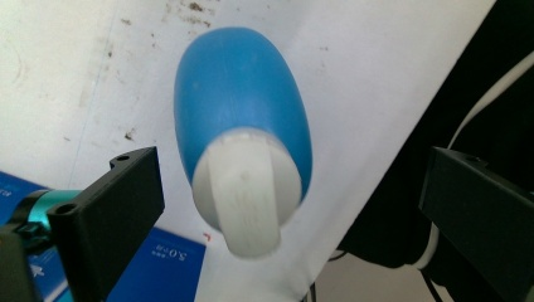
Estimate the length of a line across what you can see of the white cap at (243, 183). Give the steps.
Actual size ≈ 3.1 cm
Edges: (210, 144), (280, 226)
Size in pixels = √((280 − 210)² + (226 − 144)²) = 108 px
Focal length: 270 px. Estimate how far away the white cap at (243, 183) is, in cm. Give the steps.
Depth = focal length × actual size ÷ size in pixels = 270 × 3.1 ÷ 108 = 7.8 cm
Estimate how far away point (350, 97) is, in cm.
26.8
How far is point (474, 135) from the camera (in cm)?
37.3
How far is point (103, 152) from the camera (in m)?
0.268
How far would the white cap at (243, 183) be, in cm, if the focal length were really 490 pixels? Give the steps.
Depth = focal length × actual size ÷ size in pixels = 490 × 3.1 ÷ 108 = 14.1 cm
